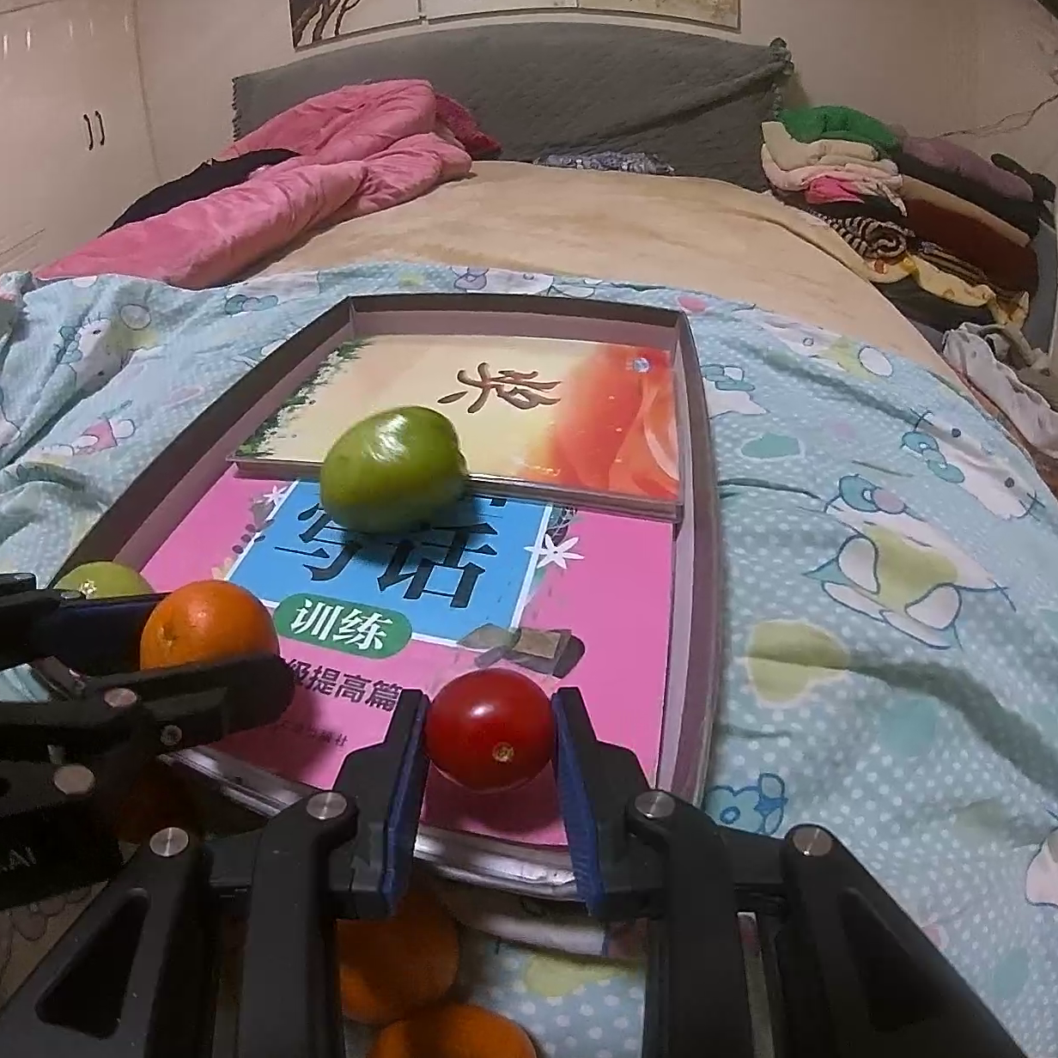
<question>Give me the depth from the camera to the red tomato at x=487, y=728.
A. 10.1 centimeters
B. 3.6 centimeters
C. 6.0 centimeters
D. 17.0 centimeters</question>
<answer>A</answer>
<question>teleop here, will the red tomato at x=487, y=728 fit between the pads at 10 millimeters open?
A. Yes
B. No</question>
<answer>B</answer>
